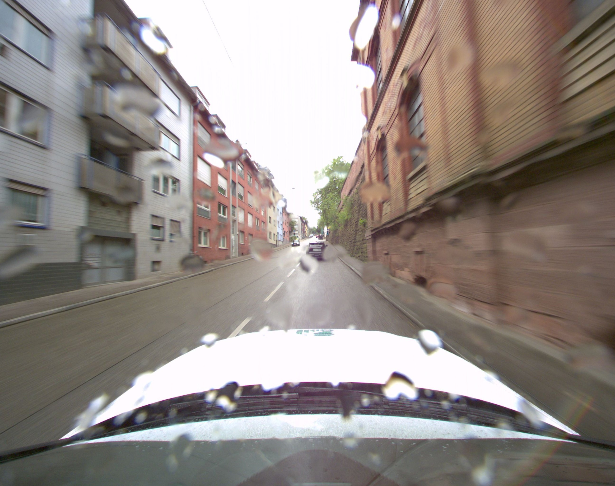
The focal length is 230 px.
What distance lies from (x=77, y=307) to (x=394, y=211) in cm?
1074

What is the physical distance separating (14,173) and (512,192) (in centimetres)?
1255

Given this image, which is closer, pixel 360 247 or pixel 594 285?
pixel 594 285

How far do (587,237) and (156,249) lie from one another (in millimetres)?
15536

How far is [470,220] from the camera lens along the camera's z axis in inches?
168

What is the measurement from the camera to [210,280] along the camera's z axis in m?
10.8

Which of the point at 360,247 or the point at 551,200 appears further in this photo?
the point at 360,247

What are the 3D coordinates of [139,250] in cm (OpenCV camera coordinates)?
(-866, 41, 1154)

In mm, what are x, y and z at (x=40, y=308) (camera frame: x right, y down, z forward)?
(-7391, 1797, 6274)

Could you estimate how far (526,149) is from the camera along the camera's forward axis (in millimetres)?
2992

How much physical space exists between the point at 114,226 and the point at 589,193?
14195 mm

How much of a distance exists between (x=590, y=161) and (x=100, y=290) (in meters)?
13.0

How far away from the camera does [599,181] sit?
2.49 meters

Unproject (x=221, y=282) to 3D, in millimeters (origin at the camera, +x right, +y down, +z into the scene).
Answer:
(-3824, 1732, 9801)

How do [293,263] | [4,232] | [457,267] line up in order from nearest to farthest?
[457,267], [4,232], [293,263]

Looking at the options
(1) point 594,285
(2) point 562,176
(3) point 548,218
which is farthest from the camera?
(3) point 548,218

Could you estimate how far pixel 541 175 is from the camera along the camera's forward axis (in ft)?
10.0

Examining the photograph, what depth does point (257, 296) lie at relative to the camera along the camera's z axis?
6.80 meters

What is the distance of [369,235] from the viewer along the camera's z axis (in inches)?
485

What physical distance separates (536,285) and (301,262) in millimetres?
15014

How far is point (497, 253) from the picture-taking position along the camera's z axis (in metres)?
3.88

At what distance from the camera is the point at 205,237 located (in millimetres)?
18692
